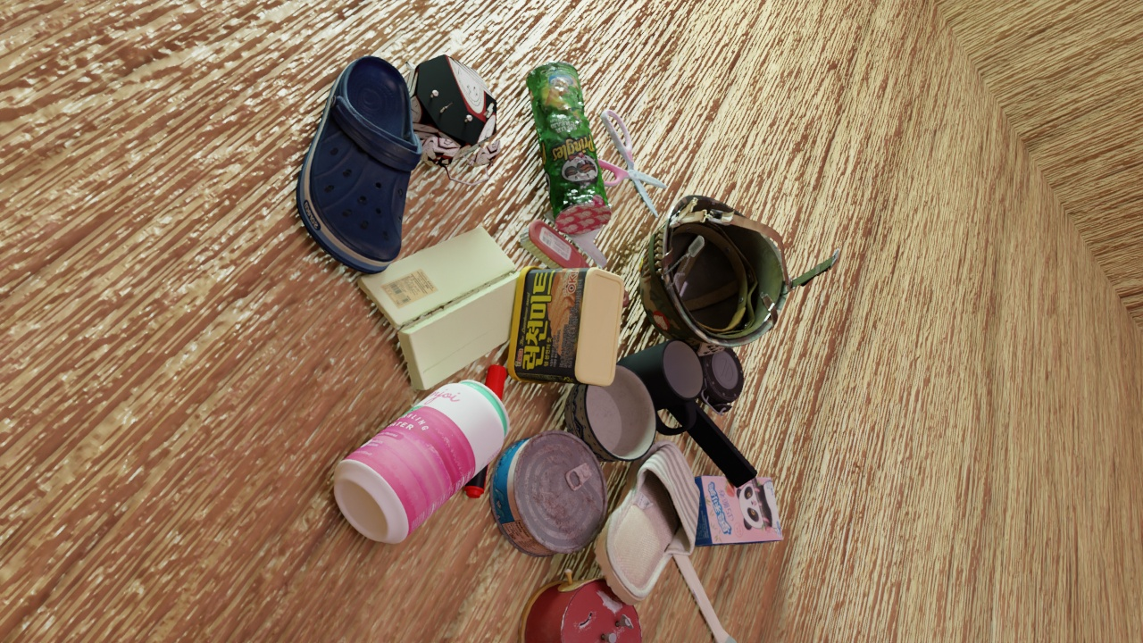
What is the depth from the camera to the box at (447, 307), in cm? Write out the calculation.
Opposite edges: (397, 336), (517, 271)
True size parallel to the image plane ≈ 14.7 cm
Size in the image = √((517 - 397)² + (336 - 271)²) = 136 px
Focal length ≈ 820 px
Distance = focal length · true size / size in the image = 820 · 14.7 / 136 = 88.6 cm
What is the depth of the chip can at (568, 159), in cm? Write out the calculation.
Opposite edges: (552, 62), (586, 233)
True size parallel to the image plane ≈ 22.0 cm
Size in the image = √((586 - 552)² + (233 - 62)²) = 174 px
Distance = focal length · true size / size in the image = 820 · 22.0 / 174 = 103.7 cm
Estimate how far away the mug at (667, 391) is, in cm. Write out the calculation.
Opposite edges: (642, 349), (690, 429)
True size parallel to the image plane ≈ 11.6 cm
Size in the image = √((690 - 642)² + (429 - 349)²) = 93 px
Distance = focal length · true size / size in the image = 820 · 11.6 / 93 = 102.3 cm
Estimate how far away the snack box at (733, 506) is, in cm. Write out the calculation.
Opposite edges: (698, 515), (779, 515)
True size parallel to the image plane ≈ 10.7 cm
Size in the image = 779 - 698 = 81 px
Distance = focal length · true size / size in the image = 820 · 10.7 / 81 = 108.3 cm
